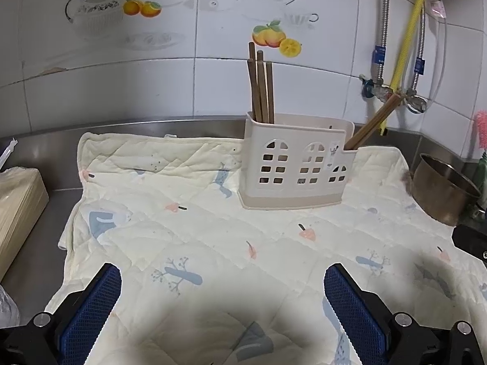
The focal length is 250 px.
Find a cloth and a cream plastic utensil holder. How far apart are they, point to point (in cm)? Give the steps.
Cloth: at (223, 328), depth ~ 22.9 cm
Cream plastic utensil holder: at (296, 161), depth ~ 36.3 cm
Difference across the image ~ 21.3 cm
Depth difference = 36.3 - 22.9 = 13.4 cm
Total distance = sqrt(difference across the image**2 + depth difference**2) = sqrt(21.3**2 + 13.4**2) = 25.2 cm
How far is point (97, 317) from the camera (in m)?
0.08
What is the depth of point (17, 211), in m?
0.29
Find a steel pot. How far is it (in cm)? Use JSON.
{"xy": [440, 189], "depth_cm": 36.6}
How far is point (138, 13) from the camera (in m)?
0.32
